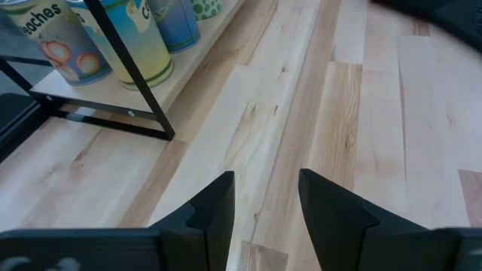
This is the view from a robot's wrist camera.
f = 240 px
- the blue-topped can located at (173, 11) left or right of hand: left
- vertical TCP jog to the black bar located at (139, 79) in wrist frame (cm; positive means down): -3.0
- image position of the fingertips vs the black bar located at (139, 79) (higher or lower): lower
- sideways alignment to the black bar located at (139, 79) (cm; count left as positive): 10.5
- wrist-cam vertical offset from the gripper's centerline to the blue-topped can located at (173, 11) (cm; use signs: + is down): -9.8
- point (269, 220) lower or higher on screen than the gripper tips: lower
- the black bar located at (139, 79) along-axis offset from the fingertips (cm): 13.0
